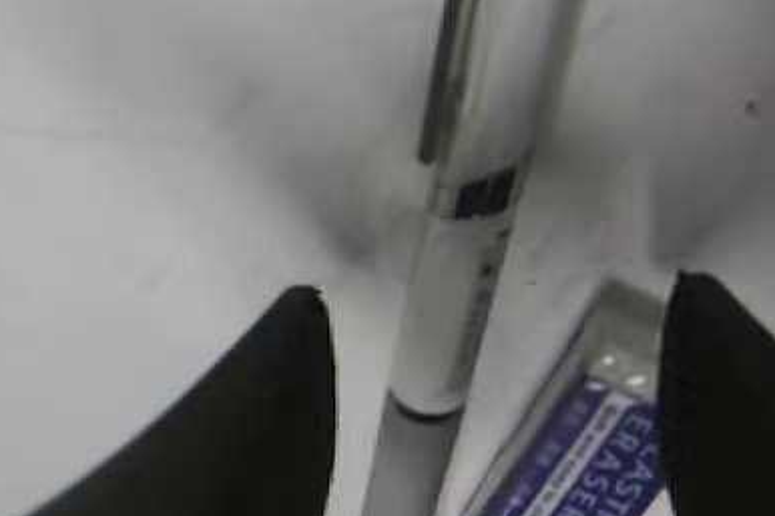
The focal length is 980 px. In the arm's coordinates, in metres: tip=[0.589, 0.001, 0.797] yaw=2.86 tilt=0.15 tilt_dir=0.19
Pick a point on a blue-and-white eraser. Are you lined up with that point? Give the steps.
Blue-and-white eraser: at (573, 478)
Where the gripper would land: (513, 278)
Error right in the image ~ 0.009 m
Error up in the image ~ -0.028 m
Image right, in the arm's axes = (cos(yaw), sin(yaw)) = (cos(2.86), sin(2.86)) = (-0.961, 0.278)
Image up, in the arm's axes = (-sin(yaw), cos(yaw)) = (-0.278, -0.961)
Move = error right * image right + error up * image up = 0.009 * (-0.961, 0.278) + (-0.028) * (-0.278, -0.961) = (-0.001, 0.029) m
Goal = tip + move = (0.589, 0.001) + (-0.001, 0.029) = (0.588, 0.030) m
Length of the move = sqrt((-0.001)**2 + 0.029**2) = 0.029 m
Lined up (within 0.02 m)? 0.029 >= 0.02, so no
